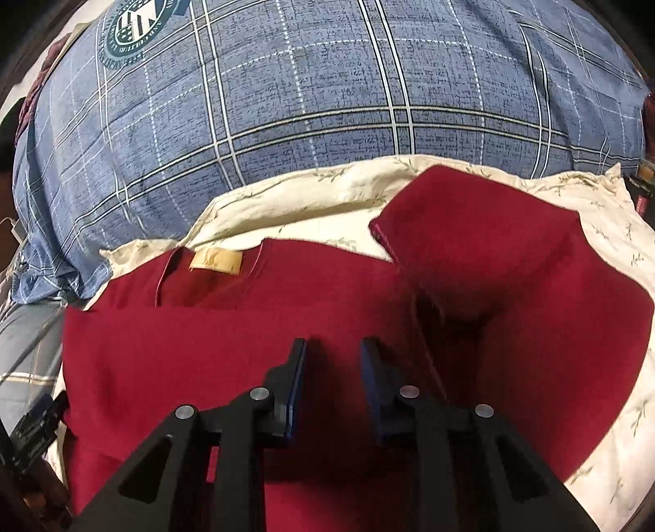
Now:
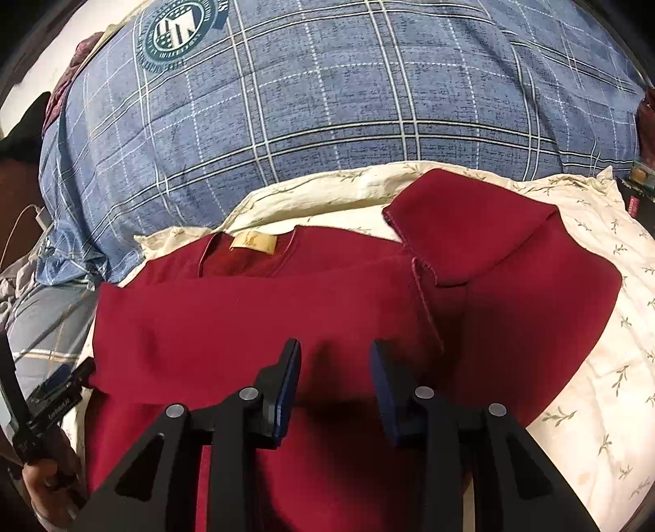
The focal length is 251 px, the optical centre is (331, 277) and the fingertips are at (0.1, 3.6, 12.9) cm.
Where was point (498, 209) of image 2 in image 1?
[509, 214]
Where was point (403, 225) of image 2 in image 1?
[398, 237]
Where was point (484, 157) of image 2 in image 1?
[490, 150]
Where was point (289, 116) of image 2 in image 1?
[255, 106]
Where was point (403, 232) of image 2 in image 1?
[397, 250]
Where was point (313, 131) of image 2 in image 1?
[284, 123]
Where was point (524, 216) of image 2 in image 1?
[539, 222]
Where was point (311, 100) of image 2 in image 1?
[282, 85]
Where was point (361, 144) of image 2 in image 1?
[342, 136]
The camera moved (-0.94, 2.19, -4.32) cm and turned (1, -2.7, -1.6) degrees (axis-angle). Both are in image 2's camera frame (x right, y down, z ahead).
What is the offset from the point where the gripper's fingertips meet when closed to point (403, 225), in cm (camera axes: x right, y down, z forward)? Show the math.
Same point in image 1: (398, 237)
Lens distortion: too large to triangulate
Depth ≈ 16.9 cm
Right of the camera ≈ 5.1 cm
Down from the camera ≈ -3.7 cm
From the fingertips = (right, down, depth) - fingertips = (5.1, -3.7, 16.9) - (0.1, 3.6, 12.9) = (5.0, -7.3, 4.0) cm
If I closed now, would that point be between the fingertips? no
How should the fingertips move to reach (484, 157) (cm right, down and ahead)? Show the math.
Same point in image 1: (490, 150)
Lens distortion: large, but it mostly cancels out here
With the camera's turn undone = (490, 150) rotated by (-1, 2.7, 1.6) degrees = (509, 156)
Disparity in x = 509 - 484 = 25 px
Pixels from centre = 509 - 331 = 178 px
Depth = (focal length · move right - pixels from centre · move ahead) / disparity = (251 · (-0.94) - 178 · (-4.32)) / 25 = (-235.94 - (-768.96)) / 25 = 533.02 / 25 = 21.3 cm
Right of the camera ≈ 16.8 cm
Down from the camera ≈ -13.2 cm
From the fingertips = (right, down, depth) - fingertips = (16.8, -13.2, 21.3) - (0.1, 3.6, 12.9) = (16.7, -16.8, 8.4) cm
If I closed now, would that point be between the fingertips? no
